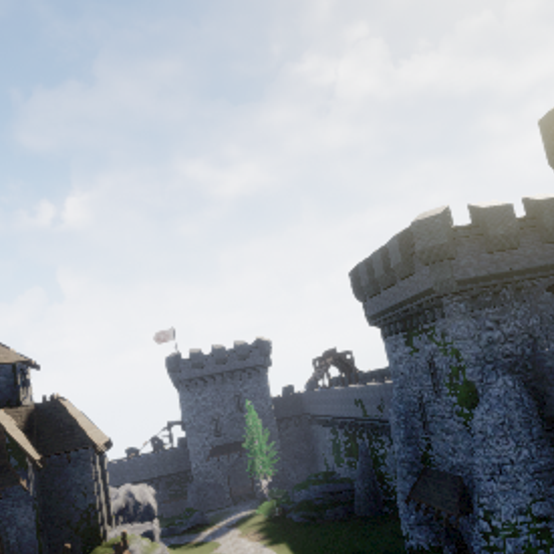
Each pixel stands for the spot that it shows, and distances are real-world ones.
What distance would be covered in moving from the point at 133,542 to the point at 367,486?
801 inches

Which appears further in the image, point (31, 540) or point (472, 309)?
point (31, 540)

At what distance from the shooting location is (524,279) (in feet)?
83.2

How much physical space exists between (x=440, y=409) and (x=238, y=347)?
47.1 metres

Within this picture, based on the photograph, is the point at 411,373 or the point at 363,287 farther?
the point at 363,287

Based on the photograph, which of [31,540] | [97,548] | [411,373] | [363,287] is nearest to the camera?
[411,373]

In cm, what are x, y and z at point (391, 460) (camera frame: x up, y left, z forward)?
(-1343, -857, 4661)

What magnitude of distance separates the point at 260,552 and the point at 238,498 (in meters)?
26.0

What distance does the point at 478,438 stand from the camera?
2447 cm

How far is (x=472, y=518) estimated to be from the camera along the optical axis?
1039 inches

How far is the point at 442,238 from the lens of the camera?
24621mm

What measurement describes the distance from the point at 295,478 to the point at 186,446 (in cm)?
1442

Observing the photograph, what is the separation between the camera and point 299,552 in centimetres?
4443

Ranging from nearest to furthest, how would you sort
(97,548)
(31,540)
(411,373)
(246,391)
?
(411,373) < (31,540) < (97,548) < (246,391)

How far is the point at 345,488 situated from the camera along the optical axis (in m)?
54.5

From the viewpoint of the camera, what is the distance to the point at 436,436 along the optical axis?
95.1 ft

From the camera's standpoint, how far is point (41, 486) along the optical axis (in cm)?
3939

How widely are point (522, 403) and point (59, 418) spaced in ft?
93.2

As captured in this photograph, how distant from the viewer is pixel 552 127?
15.8 metres

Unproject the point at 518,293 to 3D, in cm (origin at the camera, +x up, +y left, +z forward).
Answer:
(-67, -996, 2552)

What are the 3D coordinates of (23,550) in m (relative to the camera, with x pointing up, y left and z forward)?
(-14.61, 13.31, 35.85)

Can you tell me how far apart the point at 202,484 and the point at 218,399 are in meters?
9.15
